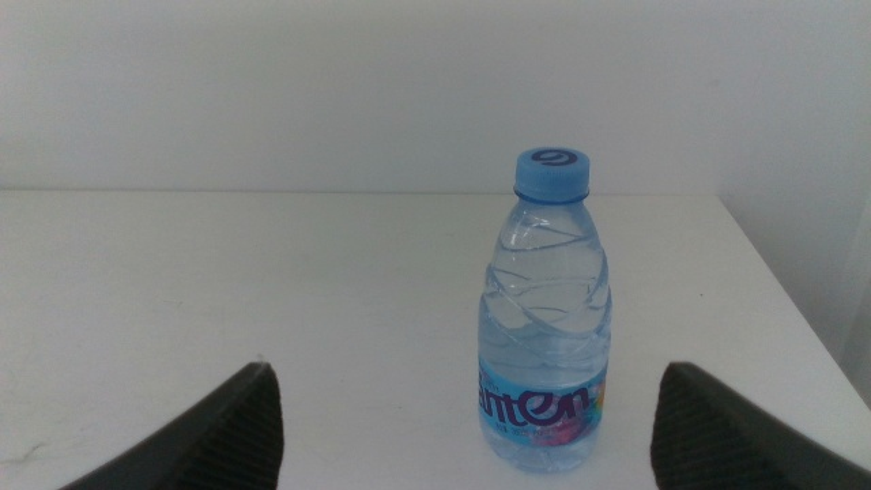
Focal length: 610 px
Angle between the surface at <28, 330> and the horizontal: 0°
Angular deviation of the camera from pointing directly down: 63°
